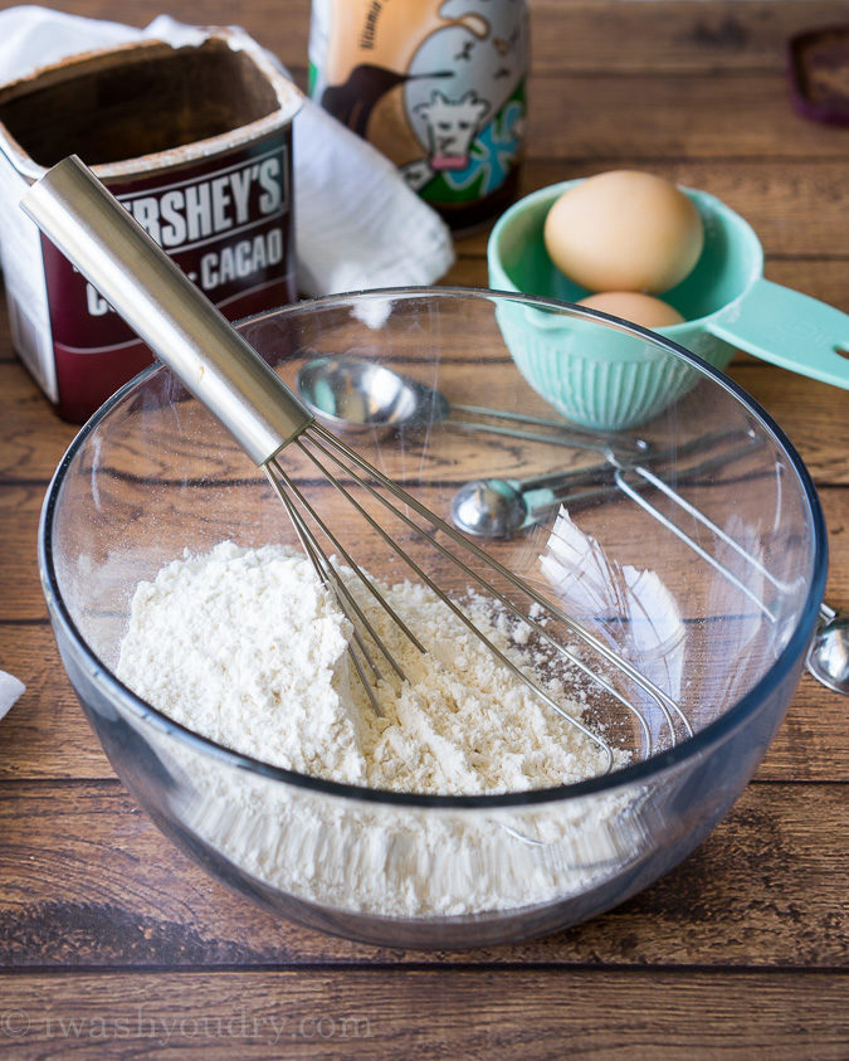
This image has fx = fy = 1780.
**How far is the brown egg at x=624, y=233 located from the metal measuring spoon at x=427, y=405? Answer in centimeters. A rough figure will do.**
Looks like 10 cm.

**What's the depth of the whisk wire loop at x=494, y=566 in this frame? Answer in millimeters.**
548 mm, roughly.

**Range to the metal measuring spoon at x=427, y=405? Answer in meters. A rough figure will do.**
Maybe 0.65 m.

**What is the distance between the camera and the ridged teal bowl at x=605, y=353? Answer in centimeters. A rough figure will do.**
The camera is 63 cm from the ridged teal bowl at x=605, y=353.

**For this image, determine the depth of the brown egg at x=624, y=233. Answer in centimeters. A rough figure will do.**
Its depth is about 68 cm.

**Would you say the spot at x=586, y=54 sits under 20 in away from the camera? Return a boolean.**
False

